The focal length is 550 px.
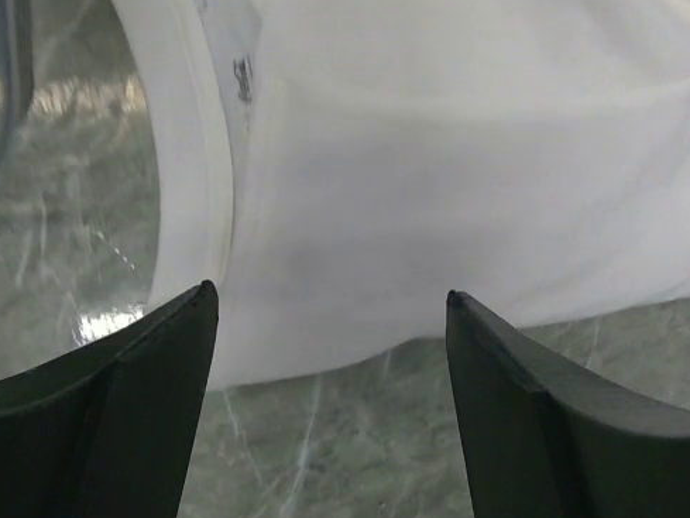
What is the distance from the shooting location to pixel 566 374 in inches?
3.53

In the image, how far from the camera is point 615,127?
0.24 metres

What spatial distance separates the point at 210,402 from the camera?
0.25 meters

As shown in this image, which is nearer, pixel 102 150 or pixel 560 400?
pixel 560 400

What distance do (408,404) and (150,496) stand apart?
17.4 centimetres

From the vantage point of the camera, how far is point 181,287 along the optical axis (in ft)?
0.77

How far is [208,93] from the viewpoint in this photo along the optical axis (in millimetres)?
218

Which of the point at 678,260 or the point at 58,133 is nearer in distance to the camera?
the point at 58,133

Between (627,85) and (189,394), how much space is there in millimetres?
225

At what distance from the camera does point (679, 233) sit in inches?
10.21

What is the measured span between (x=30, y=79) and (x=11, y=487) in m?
0.19

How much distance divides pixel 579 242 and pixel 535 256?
2.2 cm

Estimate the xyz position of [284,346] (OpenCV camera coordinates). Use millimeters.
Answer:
(-27, 39, 247)

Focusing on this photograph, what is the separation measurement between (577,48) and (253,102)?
14.2cm

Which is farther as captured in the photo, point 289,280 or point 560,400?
point 289,280

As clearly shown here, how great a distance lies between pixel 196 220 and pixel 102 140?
1.91 inches

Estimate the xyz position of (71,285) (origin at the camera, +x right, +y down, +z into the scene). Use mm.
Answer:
(-113, 11, 229)

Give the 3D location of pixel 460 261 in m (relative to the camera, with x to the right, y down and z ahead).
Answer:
(0.052, 0.001, 0.250)

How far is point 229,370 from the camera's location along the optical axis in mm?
246

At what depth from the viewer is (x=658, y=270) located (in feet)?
0.85

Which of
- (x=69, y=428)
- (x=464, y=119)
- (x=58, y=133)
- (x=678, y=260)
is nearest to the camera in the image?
(x=69, y=428)

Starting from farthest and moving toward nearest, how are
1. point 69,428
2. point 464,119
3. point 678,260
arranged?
point 678,260 > point 464,119 > point 69,428

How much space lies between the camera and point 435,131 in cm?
23.6
